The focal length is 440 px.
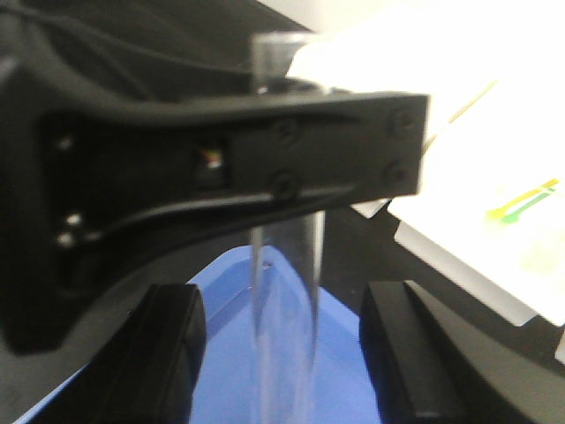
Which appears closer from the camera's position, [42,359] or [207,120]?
[207,120]

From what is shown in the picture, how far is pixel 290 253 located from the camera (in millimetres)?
108

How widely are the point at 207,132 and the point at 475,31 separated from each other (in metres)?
0.577

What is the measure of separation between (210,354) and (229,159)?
31.2cm

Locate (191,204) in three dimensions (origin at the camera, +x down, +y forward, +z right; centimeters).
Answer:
(0.1, 7.4, -1.5)

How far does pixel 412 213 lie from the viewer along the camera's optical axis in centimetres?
39.9

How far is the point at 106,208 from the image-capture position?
0.069m

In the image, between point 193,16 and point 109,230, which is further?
point 193,16

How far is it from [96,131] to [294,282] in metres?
0.065

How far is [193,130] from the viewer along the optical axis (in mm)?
69

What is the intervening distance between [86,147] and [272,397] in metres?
0.095

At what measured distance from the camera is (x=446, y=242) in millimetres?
398

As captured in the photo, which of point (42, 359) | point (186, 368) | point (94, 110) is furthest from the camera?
point (42, 359)

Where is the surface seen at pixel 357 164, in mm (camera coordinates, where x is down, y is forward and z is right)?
(-7, 83, 14)

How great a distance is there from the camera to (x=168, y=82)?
3.75 inches

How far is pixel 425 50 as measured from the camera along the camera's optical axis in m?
0.552

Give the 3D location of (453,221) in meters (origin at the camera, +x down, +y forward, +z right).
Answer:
(0.021, 0.471, 0.182)

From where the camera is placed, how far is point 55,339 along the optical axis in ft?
0.235

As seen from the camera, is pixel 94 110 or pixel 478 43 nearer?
pixel 94 110

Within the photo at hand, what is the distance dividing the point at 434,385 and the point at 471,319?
0.373m

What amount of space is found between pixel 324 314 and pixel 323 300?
0.012 metres

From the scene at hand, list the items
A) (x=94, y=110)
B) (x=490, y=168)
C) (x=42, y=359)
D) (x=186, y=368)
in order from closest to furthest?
1. (x=94, y=110)
2. (x=186, y=368)
3. (x=42, y=359)
4. (x=490, y=168)

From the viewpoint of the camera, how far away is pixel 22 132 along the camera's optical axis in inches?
2.32
